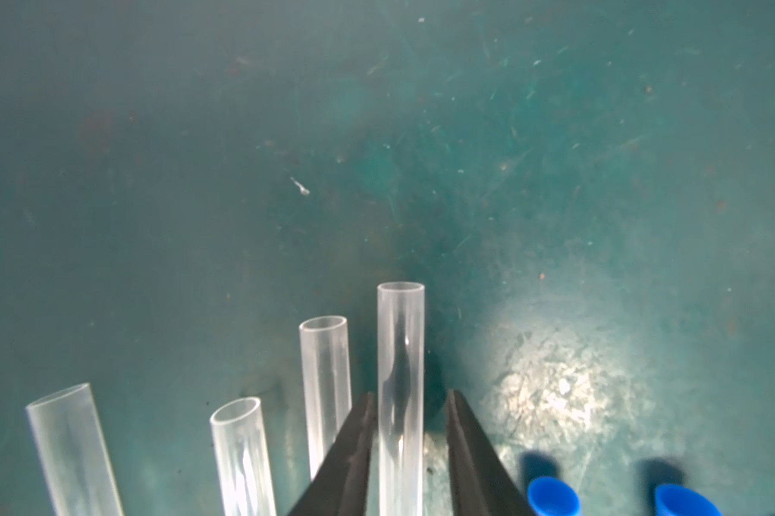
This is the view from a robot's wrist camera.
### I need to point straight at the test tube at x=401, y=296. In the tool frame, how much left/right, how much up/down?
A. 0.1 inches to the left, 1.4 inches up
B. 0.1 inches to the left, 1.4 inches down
A

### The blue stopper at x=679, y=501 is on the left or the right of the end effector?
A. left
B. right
B

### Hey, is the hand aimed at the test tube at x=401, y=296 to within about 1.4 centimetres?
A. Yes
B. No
B

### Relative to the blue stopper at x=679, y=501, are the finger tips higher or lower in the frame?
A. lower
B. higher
B

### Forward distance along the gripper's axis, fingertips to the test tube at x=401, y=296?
0.6 inches

